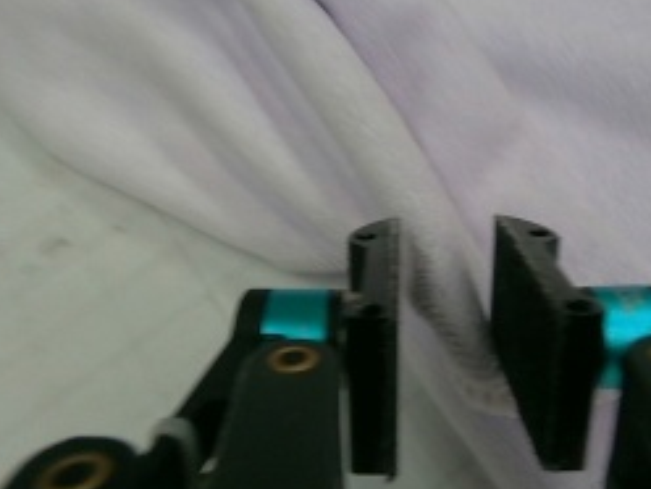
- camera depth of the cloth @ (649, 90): 162 mm
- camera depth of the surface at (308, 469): 55 mm
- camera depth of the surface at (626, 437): 65 mm
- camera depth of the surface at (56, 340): 165 mm
